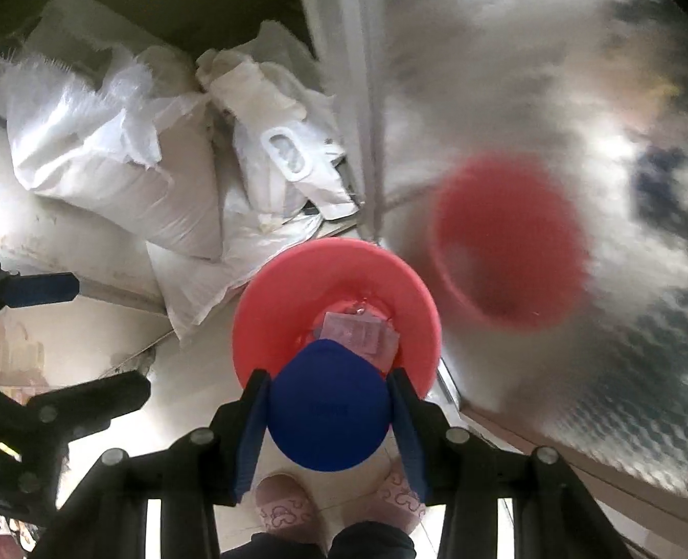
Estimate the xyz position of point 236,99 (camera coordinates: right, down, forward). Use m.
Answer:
(-0.096, -0.166, 0.241)

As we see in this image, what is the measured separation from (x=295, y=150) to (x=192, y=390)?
17.32 inches

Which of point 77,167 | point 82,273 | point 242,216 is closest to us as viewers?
point 77,167

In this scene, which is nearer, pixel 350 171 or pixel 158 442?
pixel 350 171

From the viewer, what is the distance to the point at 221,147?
347mm

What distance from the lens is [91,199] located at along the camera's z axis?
0.703ft

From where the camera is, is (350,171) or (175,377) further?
(175,377)

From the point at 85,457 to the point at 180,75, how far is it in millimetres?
761

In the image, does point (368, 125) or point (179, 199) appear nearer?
point (368, 125)

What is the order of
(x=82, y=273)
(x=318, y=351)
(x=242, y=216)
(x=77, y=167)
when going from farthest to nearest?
(x=242, y=216), (x=82, y=273), (x=77, y=167), (x=318, y=351)

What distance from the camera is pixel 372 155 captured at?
0.237m

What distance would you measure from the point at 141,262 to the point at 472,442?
0.444m

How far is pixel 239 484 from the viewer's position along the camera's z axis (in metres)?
0.061

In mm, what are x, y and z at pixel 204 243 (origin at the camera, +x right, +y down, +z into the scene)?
(-176, -47, 370)

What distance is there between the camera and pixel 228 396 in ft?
1.615

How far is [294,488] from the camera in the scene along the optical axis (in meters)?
0.435

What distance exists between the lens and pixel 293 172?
32.3 centimetres

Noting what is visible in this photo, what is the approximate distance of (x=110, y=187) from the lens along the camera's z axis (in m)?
0.218

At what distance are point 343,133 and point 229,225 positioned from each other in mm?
204

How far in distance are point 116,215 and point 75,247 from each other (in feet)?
0.202

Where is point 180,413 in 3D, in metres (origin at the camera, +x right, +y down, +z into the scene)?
(-0.298, 0.245, 0.481)

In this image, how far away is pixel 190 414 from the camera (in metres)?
0.482

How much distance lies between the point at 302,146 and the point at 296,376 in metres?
0.259
